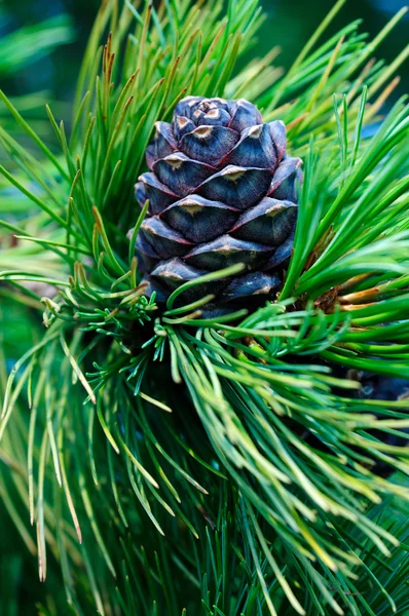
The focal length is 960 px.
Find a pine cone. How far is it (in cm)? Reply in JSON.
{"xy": [217, 201], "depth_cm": 30.2}
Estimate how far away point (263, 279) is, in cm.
30.4
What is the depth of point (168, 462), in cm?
34.3
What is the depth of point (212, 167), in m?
0.304
